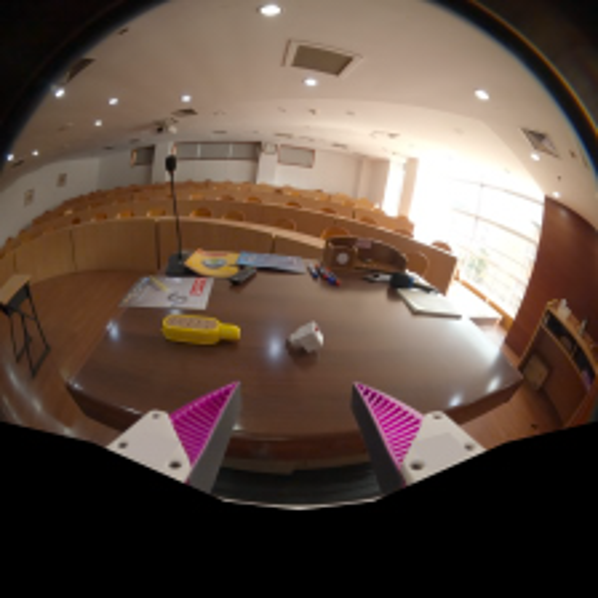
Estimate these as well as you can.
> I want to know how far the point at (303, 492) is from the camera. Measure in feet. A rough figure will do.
The point at (303, 492) sits about 3 ft away.
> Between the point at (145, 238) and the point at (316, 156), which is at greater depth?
The more distant is the point at (316, 156).
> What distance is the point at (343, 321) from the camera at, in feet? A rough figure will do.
Close to 2 ft.
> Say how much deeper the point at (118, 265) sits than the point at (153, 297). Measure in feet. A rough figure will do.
7 ft, approximately.
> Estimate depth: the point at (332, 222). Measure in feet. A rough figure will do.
Roughly 11 ft.
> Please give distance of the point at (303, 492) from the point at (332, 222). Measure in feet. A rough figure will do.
About 11 ft.
